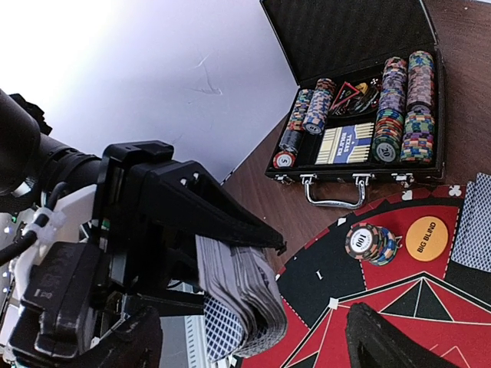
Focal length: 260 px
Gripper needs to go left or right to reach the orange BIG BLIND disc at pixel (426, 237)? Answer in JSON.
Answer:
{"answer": "right"}
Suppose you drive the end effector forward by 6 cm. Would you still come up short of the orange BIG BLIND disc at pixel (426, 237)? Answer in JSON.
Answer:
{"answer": true}
